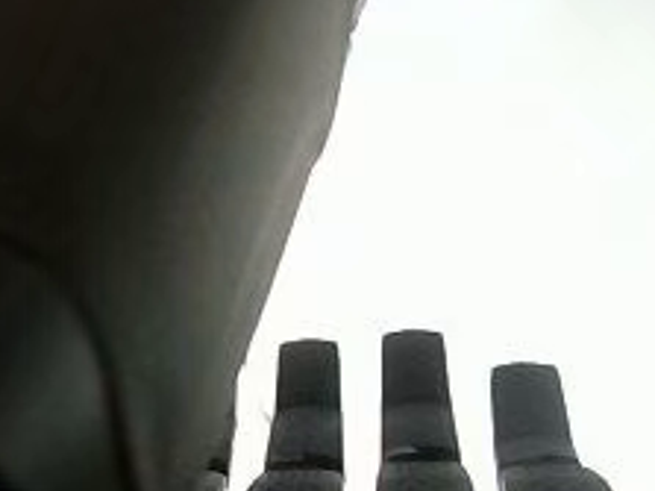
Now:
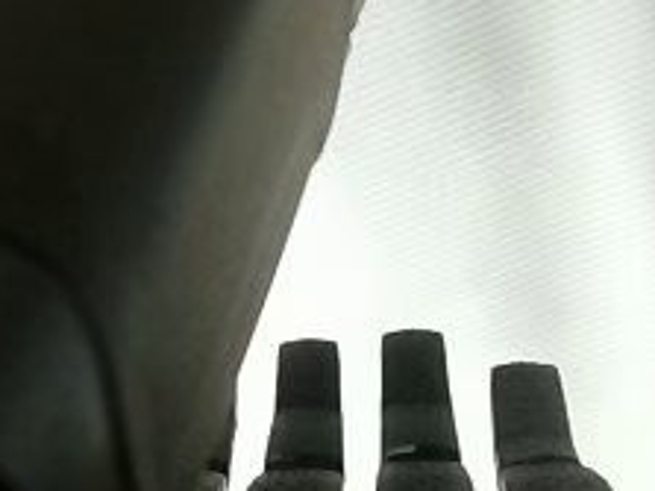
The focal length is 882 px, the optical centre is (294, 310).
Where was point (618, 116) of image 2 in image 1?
out of view
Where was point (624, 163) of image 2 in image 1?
out of view
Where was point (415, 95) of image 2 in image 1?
out of view
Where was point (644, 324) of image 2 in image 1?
out of view
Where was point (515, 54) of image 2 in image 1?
out of view
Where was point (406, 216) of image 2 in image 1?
out of view
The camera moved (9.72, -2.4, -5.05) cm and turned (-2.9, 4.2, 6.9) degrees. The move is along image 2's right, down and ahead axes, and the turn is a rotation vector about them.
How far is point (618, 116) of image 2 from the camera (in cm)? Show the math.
In image 1: out of view, so can't triangulate
Depth by eye ~ 37.3 cm
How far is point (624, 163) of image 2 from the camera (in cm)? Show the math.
In image 1: out of view, so can't triangulate
Depth by eye ~ 37.8 cm
